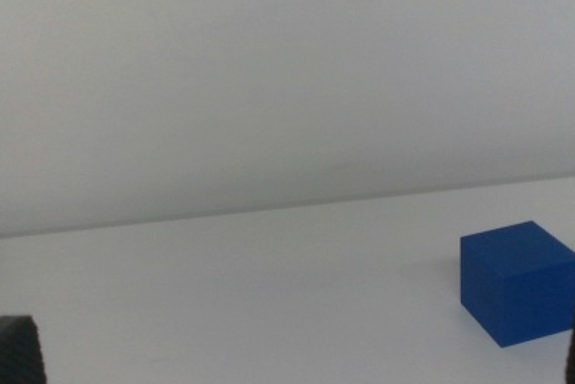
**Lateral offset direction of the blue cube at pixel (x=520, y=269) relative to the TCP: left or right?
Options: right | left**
right

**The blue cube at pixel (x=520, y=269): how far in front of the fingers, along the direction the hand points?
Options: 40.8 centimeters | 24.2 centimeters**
24.2 centimeters

